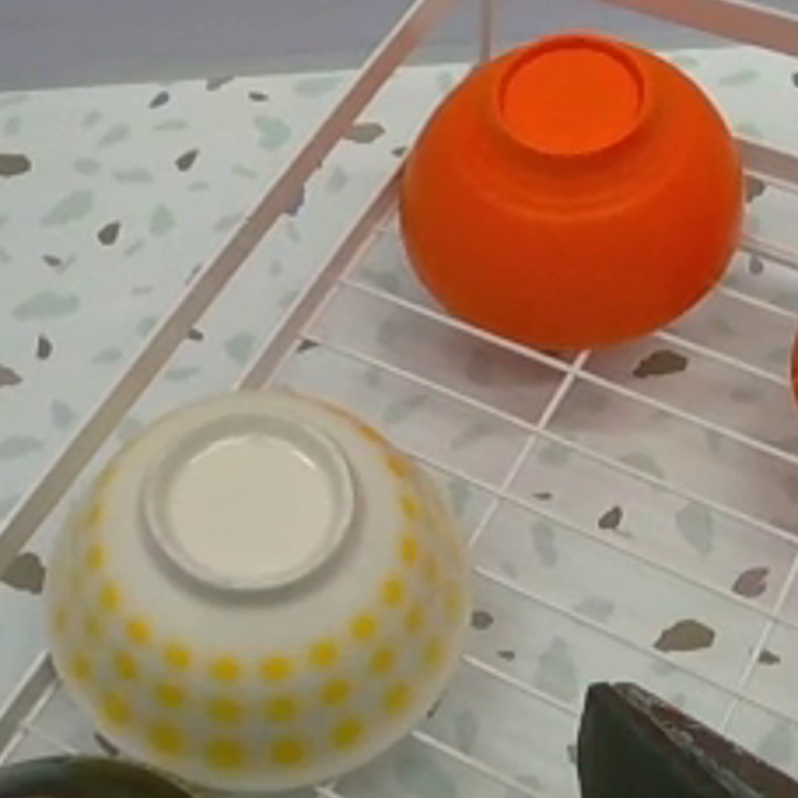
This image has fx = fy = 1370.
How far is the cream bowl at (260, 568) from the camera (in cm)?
36.1
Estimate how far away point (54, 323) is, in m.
0.526
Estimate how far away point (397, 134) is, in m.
0.560
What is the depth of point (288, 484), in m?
0.347
